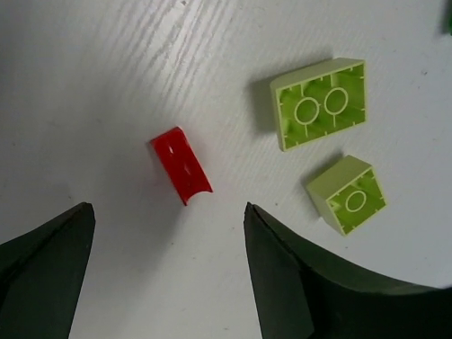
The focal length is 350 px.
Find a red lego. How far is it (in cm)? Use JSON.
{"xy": [171, 145], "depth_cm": 17.0}
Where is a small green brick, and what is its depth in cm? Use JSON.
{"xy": [347, 196], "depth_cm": 19.2}
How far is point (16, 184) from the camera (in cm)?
16.3
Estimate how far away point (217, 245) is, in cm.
20.7
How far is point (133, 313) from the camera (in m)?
0.209
